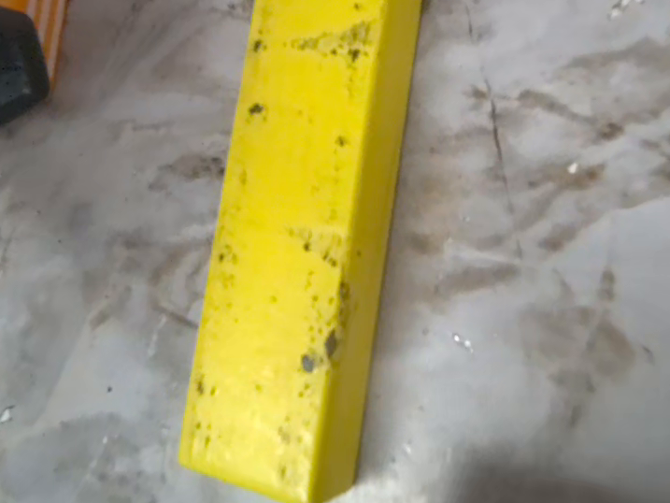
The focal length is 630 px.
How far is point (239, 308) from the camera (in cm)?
11.1
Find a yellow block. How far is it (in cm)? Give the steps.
Pixel: (277, 397)
Endpoints: (220, 212), (388, 237)
Size in the image = sqrt((388 - 220)^2 + (237 - 212)^2) = 170 px
Actual size ≈ 3.1 cm
Distance from the camera = focal length * actual size / size in the image = 630 * 3.1 / 170 = 11.5 cm
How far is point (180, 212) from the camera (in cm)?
13.9
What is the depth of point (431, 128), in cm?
11.7
